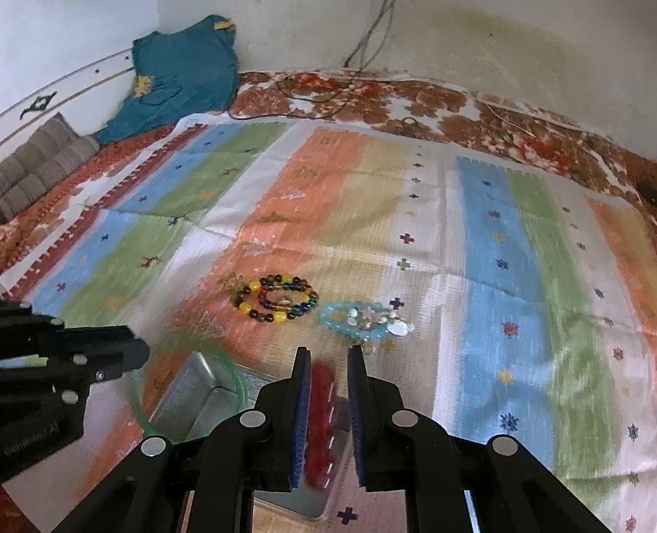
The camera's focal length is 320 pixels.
The distance between the camera and pixel (320,253) comes out to forty-one centimetres.
Relative to the camera, pixel (568,78) sits at a depth of sixty-four centimetres.
The z-distance from the camera to pixel (496,298) is thirty-five centimetres.
The photo places pixel (598,256) at a depth of forty-three centimetres.
Of pixel (568,127) and pixel (81,306), the camera is closer to pixel (81,306).
The range from the camera to pixel (214,328) is thirty-three centimetres.
